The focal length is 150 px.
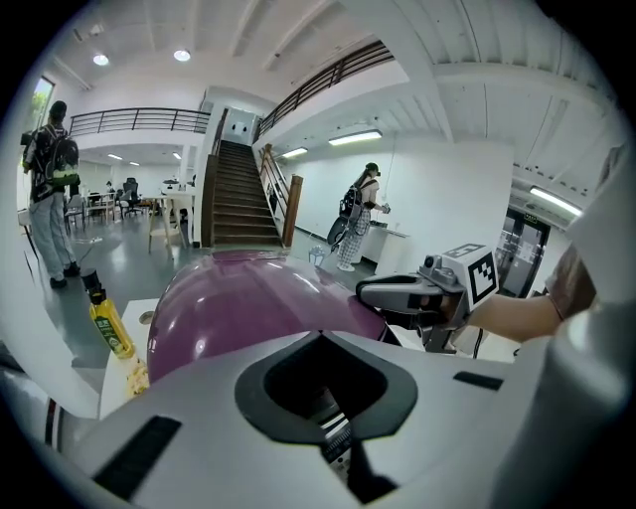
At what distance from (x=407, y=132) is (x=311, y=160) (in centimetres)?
269.9

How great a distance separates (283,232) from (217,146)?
110.57 inches

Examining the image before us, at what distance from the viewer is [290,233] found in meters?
2.716

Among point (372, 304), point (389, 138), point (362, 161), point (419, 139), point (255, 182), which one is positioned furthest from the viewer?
point (255, 182)

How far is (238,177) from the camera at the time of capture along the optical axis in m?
3.300

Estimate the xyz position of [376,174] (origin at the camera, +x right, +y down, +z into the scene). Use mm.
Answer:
(873, -1242, 1995)

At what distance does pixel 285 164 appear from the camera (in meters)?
4.978

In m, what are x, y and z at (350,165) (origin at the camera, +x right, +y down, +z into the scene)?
(0.721, -2.038, 2.980)

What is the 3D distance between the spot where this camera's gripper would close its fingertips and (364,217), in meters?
2.268

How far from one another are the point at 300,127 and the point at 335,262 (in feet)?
9.292

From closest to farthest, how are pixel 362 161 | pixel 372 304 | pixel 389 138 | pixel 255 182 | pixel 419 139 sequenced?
pixel 372 304 < pixel 419 139 < pixel 389 138 < pixel 362 161 < pixel 255 182

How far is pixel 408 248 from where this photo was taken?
226.1 cm

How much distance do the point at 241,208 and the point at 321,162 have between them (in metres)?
2.399

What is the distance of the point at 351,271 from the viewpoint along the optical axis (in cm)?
236.1

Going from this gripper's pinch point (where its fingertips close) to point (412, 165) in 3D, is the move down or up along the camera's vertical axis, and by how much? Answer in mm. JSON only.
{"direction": "up", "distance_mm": 1596}

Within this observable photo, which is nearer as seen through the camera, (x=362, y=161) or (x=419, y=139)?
(x=419, y=139)

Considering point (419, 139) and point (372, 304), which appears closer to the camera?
point (372, 304)

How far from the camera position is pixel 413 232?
217.5 cm

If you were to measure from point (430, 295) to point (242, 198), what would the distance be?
356.8 cm

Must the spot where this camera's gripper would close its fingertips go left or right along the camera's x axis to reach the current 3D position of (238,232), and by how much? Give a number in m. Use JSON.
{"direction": "left", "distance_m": 1.401}

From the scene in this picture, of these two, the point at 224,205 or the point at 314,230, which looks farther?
the point at 314,230

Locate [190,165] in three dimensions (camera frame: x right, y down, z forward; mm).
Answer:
(-4468, -3233, 3829)

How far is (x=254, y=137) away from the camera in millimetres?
4493

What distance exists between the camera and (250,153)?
434.1 cm

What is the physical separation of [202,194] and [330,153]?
10.191 ft

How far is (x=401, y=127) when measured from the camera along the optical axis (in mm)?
1918

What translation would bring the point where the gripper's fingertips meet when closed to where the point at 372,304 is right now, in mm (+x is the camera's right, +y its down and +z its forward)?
(59, 5, 65)
